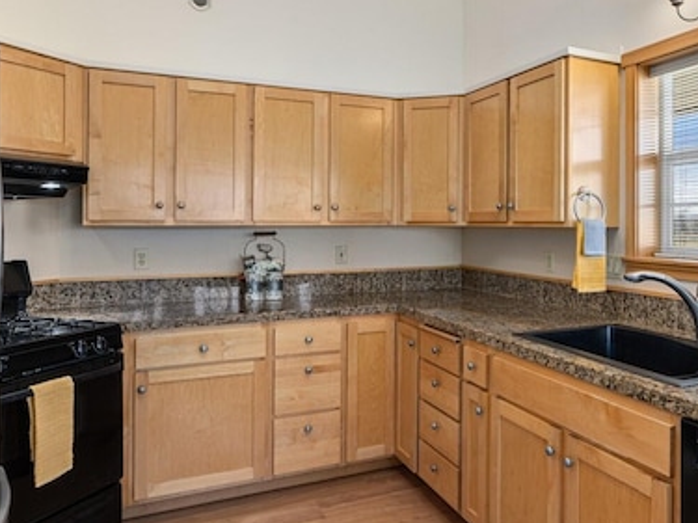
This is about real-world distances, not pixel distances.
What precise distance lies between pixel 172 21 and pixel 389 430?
8.17 ft

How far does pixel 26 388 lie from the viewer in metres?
2.42

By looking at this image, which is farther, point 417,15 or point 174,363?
point 417,15

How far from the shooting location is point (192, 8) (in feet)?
11.7

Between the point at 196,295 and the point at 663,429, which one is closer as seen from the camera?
the point at 663,429

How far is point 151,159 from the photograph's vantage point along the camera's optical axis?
3217 mm

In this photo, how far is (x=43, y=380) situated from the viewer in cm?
249

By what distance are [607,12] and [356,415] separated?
2316 millimetres

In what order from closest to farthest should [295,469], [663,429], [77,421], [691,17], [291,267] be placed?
[663,429] → [691,17] → [77,421] → [295,469] → [291,267]

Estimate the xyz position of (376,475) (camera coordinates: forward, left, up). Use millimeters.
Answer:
(3325, -160, -1181)

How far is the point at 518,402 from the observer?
2093mm

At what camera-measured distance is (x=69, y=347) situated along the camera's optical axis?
8.55ft

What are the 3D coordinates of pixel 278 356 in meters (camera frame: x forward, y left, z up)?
(3.08, 0.33, -0.47)

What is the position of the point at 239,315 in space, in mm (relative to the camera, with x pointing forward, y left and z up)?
(3043, 510, -264)

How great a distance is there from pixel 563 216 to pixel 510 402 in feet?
2.92

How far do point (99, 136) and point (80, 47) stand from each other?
1.84 feet

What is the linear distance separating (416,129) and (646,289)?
1.68m

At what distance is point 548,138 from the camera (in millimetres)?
2633

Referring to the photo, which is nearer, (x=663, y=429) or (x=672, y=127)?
(x=663, y=429)

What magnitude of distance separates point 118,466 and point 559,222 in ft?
7.26

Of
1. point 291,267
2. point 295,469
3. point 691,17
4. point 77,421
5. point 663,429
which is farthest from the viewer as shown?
point 291,267

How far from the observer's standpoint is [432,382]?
2833mm

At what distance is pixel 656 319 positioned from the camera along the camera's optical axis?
235cm
